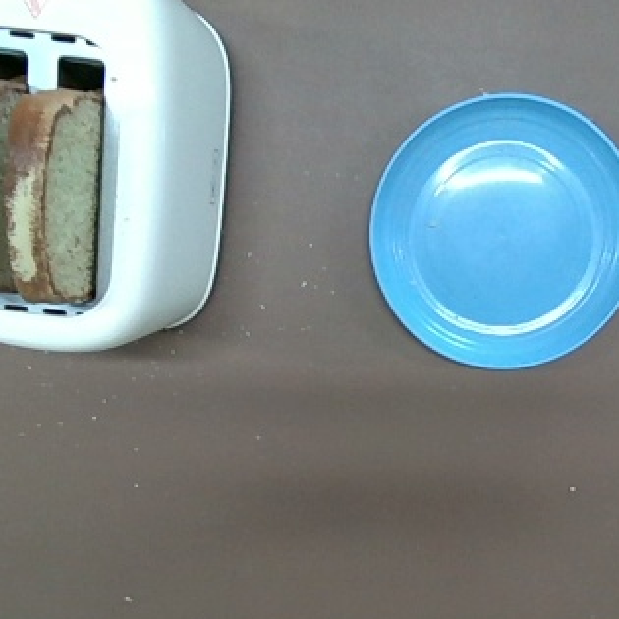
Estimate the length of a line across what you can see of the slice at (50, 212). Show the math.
True size ≈ 10.2 cm
Edges: (47, 302), (56, 92)
Apparent size = √((56 - 47)² + (302 - 92)²) = 210 px
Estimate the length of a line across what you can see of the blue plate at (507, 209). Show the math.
True size ≈ 19.8 cm
Edges: (506, 95), (506, 368)
Apparent size = 368 - 95 = 273 px
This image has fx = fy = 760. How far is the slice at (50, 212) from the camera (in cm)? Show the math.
Distance = focal length · true size / apparent size = 760 · 10.2 / 210 = 36.9 cm
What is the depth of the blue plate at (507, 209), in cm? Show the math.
Distance = focal length · true size / apparent size = 760 · 19.8 / 273 = 55.1 cm
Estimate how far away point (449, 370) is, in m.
0.600
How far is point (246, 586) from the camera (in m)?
0.635
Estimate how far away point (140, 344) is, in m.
0.595
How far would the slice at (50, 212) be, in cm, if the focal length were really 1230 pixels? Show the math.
Distance = focal length · true size / apparent size = 1230 · 10.2 / 210 = 59.7 cm
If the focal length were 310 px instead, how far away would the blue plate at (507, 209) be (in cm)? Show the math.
Distance = focal length · true size / apparent size = 310 · 19.8 / 273 = 22.5 cm
